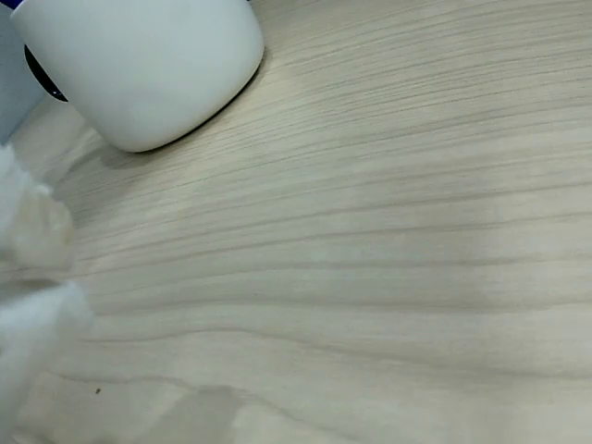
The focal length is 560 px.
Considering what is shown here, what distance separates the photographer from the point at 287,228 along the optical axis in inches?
5.09

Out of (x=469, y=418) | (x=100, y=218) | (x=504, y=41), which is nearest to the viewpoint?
(x=469, y=418)

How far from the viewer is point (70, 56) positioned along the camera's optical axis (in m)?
0.16

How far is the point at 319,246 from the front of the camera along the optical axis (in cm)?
12.0

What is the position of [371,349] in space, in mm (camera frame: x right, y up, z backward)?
(9, -20, -95)

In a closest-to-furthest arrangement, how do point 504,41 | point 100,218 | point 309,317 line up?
point 309,317, point 504,41, point 100,218

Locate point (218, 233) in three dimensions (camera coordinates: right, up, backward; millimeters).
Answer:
(-27, 0, -142)

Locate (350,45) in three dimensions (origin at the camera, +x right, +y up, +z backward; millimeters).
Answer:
(10, 67, -185)

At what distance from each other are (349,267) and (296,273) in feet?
0.04

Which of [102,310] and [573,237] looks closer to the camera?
[573,237]

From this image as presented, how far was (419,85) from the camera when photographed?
14.5 centimetres

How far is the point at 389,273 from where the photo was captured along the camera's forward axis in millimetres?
105

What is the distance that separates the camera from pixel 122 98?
0.574 feet

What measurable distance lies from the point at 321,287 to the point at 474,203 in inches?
1.39

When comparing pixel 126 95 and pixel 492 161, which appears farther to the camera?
pixel 126 95

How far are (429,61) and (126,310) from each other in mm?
112

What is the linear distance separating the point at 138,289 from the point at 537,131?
0.11 metres

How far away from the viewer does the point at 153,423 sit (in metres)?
0.11

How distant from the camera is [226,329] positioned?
0.12m

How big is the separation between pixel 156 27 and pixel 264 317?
0.11 metres

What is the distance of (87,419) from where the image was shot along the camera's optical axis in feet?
0.38

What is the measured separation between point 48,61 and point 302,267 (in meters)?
0.13

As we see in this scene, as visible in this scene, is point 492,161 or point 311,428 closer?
point 311,428
